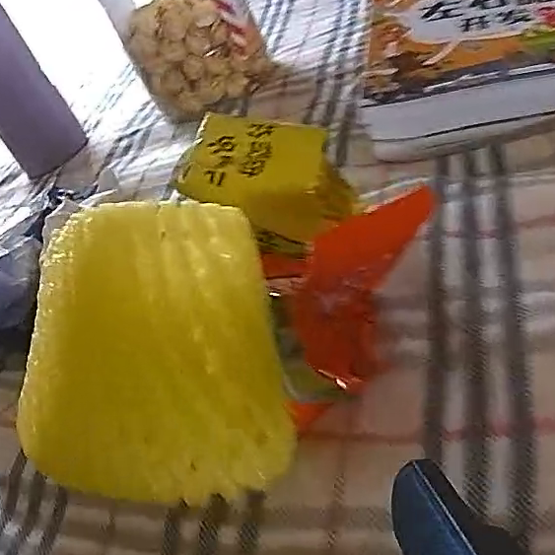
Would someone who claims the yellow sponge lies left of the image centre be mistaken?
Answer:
no
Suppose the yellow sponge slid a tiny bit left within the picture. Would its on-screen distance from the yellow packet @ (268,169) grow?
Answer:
yes
